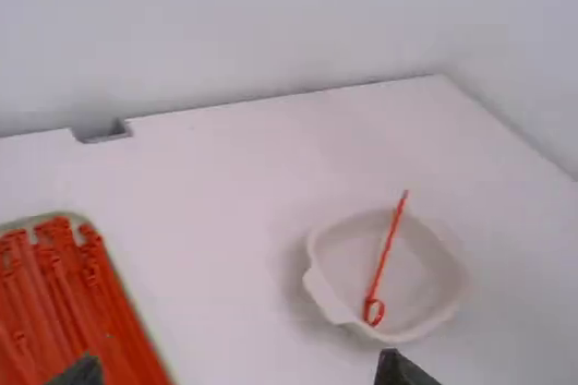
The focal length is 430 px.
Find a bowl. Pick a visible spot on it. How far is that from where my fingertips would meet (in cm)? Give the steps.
Where the fingertips would meet: at (240, 374), depth ≈ 9.5 cm
Bowl: at (326, 291), depth ≈ 39.4 cm
Forward = object depth − fingertip depth = 39.4 − 9.5 = 29.9 cm
Right of the fingertips ≈ 8.1 cm
Down from the fingertips ≈ 3.2 cm
Total distance = √(forward² + right² + down²) = √(29.9² + 8.1² + 3.2²) = 31.1 cm
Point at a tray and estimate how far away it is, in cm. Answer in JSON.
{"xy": [127, 283], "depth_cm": 38.3}
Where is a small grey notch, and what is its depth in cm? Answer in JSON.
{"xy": [104, 132], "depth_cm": 53.9}
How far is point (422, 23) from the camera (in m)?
0.78
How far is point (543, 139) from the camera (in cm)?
83.6
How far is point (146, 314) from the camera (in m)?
0.37
